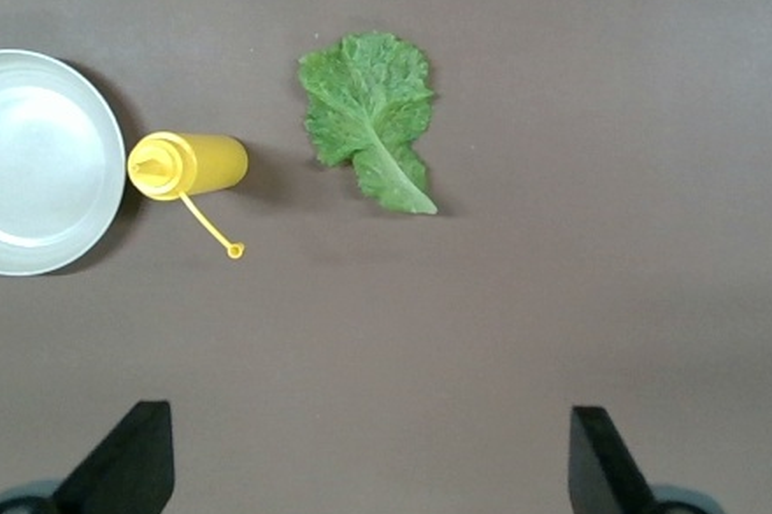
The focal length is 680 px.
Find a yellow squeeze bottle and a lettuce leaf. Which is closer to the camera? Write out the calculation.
Yellow squeeze bottle: at (174, 164), depth ≈ 41.6 cm
Lettuce leaf: at (365, 85), depth ≈ 58.2 cm
Depths: 41.6 < 58.2
Answer: yellow squeeze bottle
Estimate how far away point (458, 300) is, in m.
0.61
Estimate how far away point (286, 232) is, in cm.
61.1
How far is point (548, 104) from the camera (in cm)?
59.8
